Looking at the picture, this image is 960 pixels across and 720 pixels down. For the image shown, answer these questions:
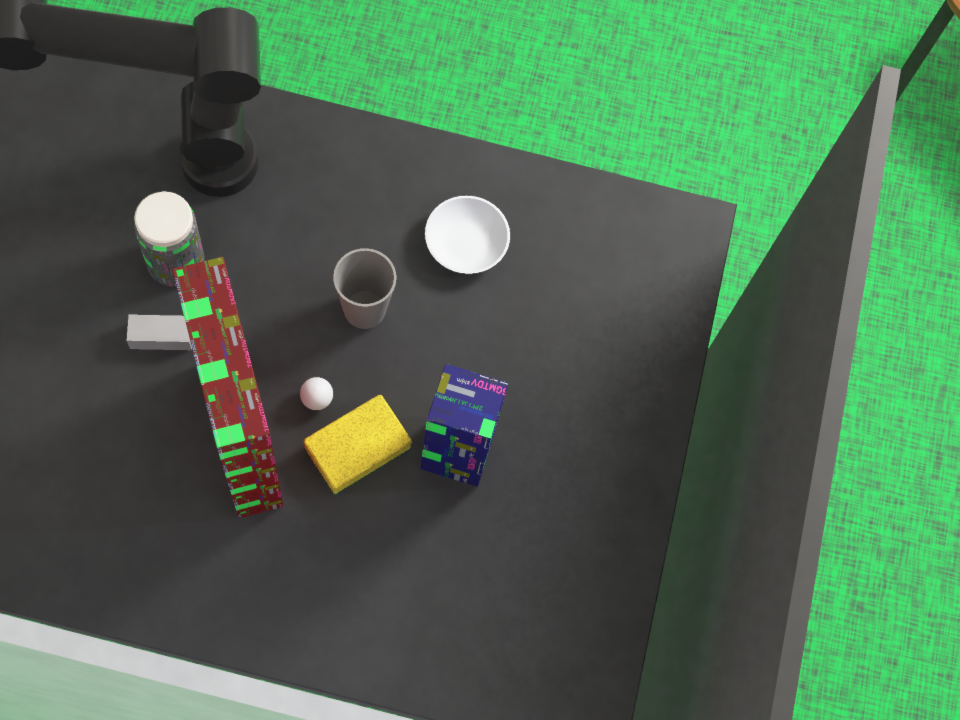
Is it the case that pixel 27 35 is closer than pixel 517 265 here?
Yes

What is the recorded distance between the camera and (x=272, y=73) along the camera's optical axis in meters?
3.103

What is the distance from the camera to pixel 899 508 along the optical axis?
288.9 centimetres

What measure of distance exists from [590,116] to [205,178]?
4.406ft

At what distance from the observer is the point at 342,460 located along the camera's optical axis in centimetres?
182.6

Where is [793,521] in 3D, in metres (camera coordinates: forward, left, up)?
(1.540, -0.313, -0.161)

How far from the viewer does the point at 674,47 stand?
3192 millimetres

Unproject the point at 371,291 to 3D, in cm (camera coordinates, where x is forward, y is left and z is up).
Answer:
(193.1, 13.6, 8.6)

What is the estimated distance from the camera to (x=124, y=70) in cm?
201.7

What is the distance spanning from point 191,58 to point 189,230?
206 mm

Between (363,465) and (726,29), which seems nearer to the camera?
(363,465)

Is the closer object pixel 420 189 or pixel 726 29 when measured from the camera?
pixel 420 189

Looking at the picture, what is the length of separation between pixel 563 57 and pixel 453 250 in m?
1.313

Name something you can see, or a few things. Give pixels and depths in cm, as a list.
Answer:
- cup (364,286): 192.2 cm
- box (229,386): 157.0 cm

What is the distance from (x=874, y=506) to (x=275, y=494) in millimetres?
1483

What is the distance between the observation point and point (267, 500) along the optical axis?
70.42 inches

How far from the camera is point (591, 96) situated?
313.8 centimetres

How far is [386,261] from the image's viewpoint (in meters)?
1.844
